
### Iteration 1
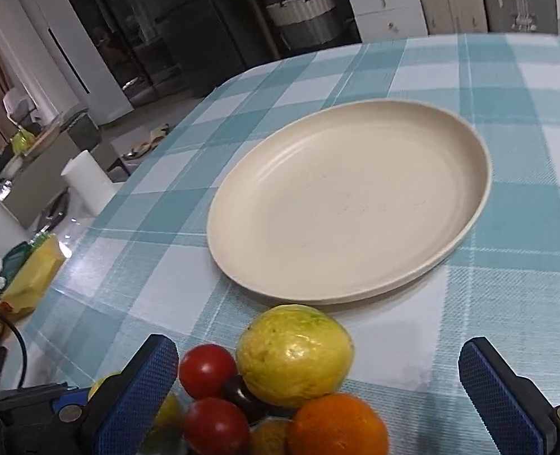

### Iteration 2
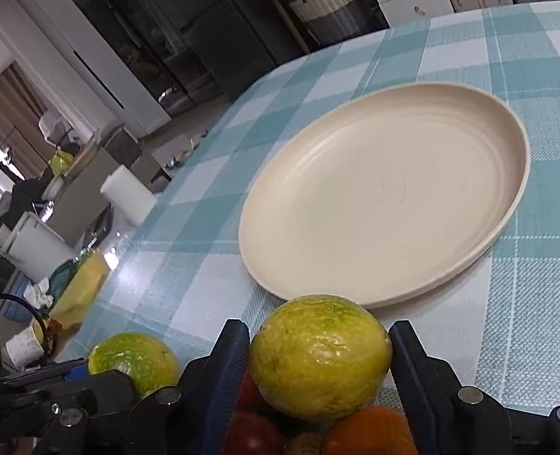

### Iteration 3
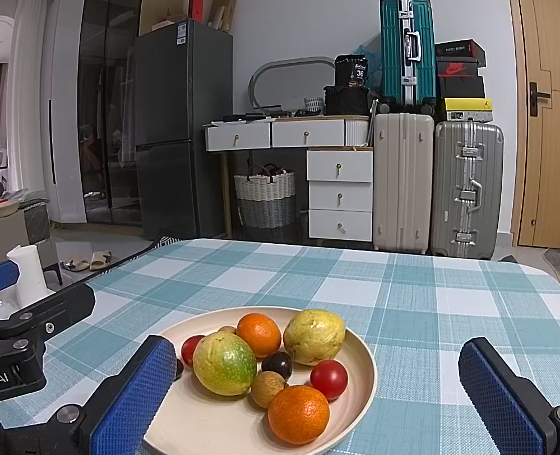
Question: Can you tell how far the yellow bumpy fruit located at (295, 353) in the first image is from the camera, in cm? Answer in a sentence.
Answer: The depth of the yellow bumpy fruit located at (295, 353) in the first image is 14.0 cm.

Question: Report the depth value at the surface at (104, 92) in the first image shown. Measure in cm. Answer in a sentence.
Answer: The camera is separated from the surface at (104, 92) in the first image shown by 289.2 cm.

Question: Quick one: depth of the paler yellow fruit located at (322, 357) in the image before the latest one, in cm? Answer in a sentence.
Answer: Seen from the camera, the paler yellow fruit located at (322, 357) in the image before the latest one lies at a depth of 10.6 cm.

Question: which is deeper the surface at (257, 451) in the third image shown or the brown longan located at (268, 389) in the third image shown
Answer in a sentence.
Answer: Measured from the camera, the farther of the surface at (257, 451) in the third image shown and the brown longan located at (268, 389) in the third image shown is the brown longan located at (268, 389) in the third image shown.

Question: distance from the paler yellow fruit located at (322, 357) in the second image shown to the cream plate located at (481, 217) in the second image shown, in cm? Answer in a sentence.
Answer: The paler yellow fruit located at (322, 357) in the second image shown and the cream plate located at (481, 217) in the second image shown sit about 13.4 cm from each other.

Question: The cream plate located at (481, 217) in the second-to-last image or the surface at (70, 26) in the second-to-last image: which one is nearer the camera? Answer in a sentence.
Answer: Comparing how far the cream plate located at (481, 217) in the second-to-last image and the surface at (70, 26) in the second-to-last image are from the camera, the nearer is the cream plate located at (481, 217) in the second-to-last image.

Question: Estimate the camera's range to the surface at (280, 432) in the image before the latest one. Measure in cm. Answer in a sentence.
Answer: Measured from the camera, the surface at (280, 432) in the image before the latest one is 14.1 cm away.

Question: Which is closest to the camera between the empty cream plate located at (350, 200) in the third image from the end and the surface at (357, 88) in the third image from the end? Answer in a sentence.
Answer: For the empty cream plate located at (350, 200) in the third image from the end versus the surface at (357, 88) in the third image from the end, closer to the camera is the empty cream plate located at (350, 200) in the third image from the end.

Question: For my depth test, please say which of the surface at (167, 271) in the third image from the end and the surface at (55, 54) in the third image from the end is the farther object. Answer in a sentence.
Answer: Out of the surface at (167, 271) in the third image from the end and the surface at (55, 54) in the third image from the end, the one further from the camera is the surface at (55, 54) in the third image from the end.

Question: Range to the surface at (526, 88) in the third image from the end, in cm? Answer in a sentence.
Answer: The range from the camera to the surface at (526, 88) in the third image from the end is 27.5 cm.

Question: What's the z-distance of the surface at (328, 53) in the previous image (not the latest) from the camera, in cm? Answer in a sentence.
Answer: Measured from the camera, the surface at (328, 53) in the previous image (not the latest) is 54.7 cm away.

